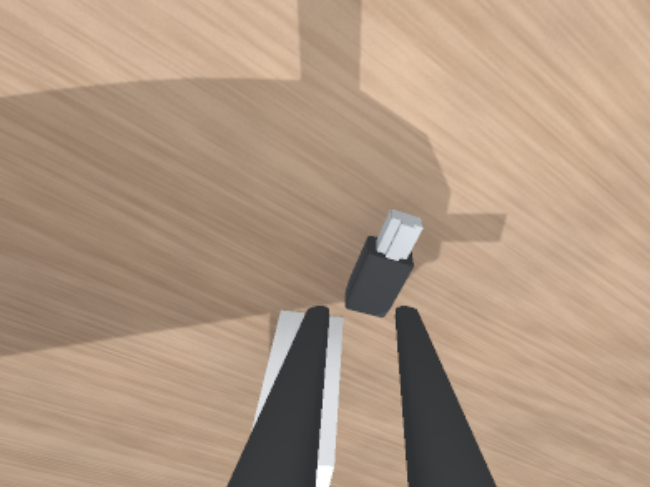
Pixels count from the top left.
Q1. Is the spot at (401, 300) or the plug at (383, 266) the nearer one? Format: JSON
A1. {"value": "plug at (383, 266)"}

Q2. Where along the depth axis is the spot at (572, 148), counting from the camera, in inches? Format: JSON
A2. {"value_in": 4.6}

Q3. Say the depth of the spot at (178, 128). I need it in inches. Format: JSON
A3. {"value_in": 5.0}

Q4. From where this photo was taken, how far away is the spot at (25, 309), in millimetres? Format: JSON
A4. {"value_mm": 185}

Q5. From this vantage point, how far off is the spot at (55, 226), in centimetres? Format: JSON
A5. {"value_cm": 15.5}

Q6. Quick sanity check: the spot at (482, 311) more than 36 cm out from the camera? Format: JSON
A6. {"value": false}

